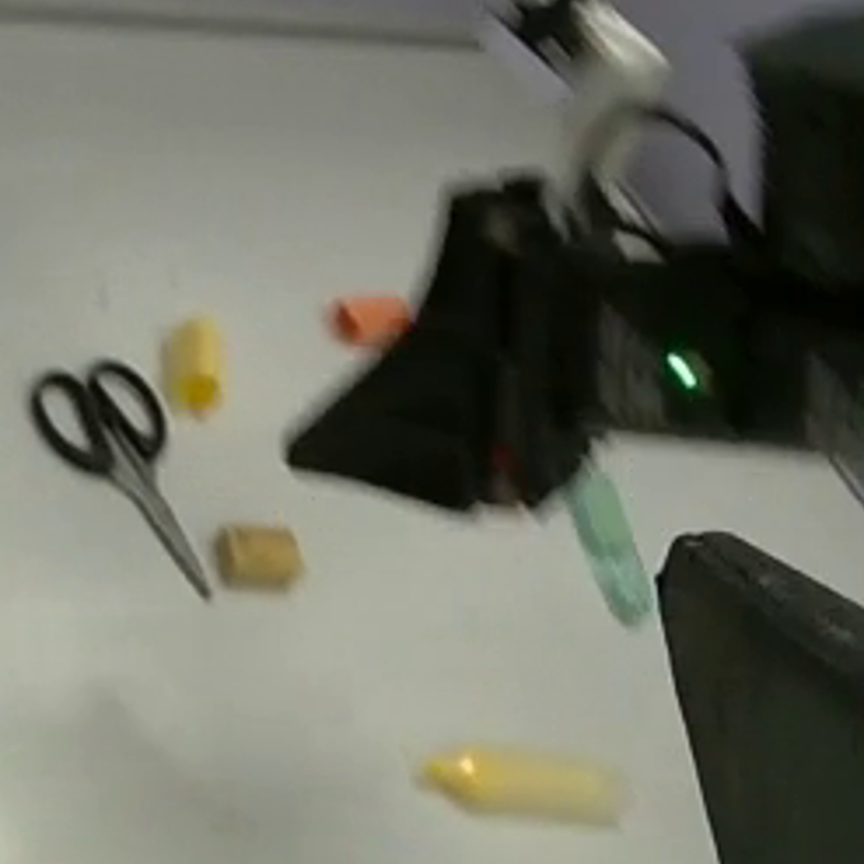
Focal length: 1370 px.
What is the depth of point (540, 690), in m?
0.606
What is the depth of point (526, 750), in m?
0.580
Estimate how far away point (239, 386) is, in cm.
63.5
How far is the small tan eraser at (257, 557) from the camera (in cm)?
58.3
